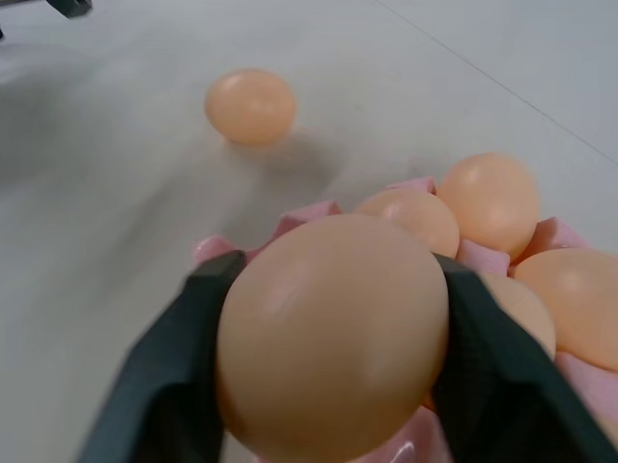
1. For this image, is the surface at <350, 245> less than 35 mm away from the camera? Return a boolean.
False
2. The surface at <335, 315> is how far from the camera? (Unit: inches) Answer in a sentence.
The distance from the camera to the surface at <335, 315> is 2.4 in.
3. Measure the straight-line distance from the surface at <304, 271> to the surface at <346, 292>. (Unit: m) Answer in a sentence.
Between the surface at <304, 271> and the surface at <346, 292>, the distance is 0.008 m.
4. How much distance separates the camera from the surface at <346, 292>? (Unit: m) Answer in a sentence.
In this image, the depth of the surface at <346, 292> is roughly 0.063 m.
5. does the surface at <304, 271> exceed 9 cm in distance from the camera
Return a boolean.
False
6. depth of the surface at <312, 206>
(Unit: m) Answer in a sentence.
In camera coordinates, the surface at <312, 206> has a depth of 0.138 m.
